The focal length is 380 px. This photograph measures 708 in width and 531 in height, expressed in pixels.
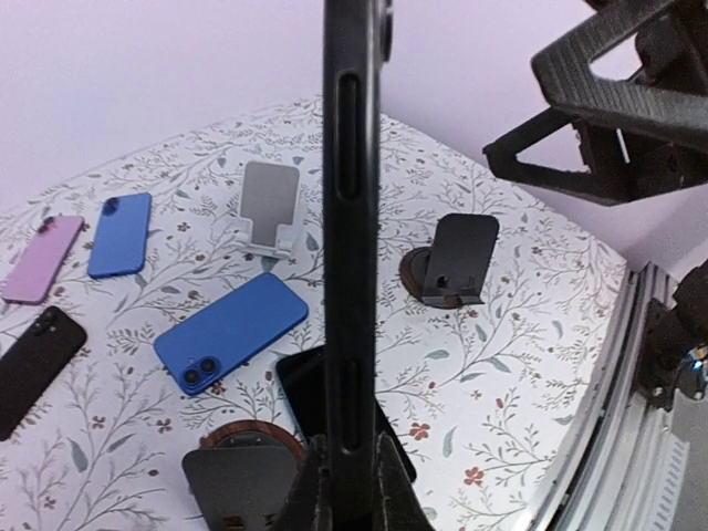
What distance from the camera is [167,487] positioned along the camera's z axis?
0.230 meters

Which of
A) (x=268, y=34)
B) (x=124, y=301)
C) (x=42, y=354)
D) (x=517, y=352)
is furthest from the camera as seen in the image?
(x=268, y=34)

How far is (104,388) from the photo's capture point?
0.900 ft

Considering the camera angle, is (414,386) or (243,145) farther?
(243,145)

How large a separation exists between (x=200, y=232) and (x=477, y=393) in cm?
35.3

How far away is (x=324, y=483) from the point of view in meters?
0.070

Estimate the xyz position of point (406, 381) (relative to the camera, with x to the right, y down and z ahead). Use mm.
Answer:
(51, 111, 331)

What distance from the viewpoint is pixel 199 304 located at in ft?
1.173

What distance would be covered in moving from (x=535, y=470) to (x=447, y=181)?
0.446 meters

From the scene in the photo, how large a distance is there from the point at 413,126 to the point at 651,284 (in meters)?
0.566

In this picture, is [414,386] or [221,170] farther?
[221,170]

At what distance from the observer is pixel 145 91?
495mm

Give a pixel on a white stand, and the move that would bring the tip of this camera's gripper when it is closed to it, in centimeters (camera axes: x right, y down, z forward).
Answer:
[271, 205], offset (-8.4, -11.0, 29.8)

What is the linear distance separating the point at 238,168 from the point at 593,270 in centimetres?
55.5

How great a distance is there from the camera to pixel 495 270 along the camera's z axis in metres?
0.455

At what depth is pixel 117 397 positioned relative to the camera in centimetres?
27.2

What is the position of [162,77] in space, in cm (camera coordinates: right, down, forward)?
(-30.1, -29.0, 50.3)

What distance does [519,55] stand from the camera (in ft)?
1.782
